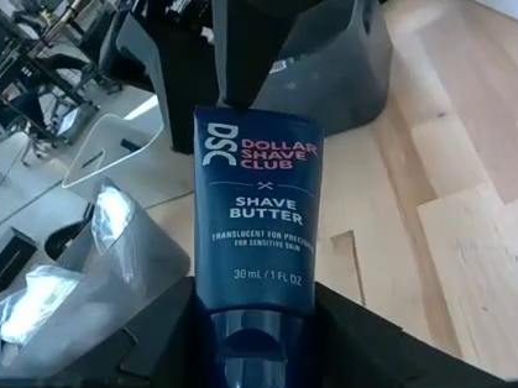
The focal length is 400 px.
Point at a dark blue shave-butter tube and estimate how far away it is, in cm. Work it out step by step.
Position in the image: (256, 146)
Edge pixels: (196, 268), (313, 270)
Apparent size = √((313 - 196)² + (270 - 268)²) = 117 px
Actual size ≈ 2.7 cm
Distance = focal length × actual size / apparent size = 400 × 2.7 / 117 = 9.2 cm
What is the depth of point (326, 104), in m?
0.330
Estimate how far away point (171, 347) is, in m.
0.071
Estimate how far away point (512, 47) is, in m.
0.282
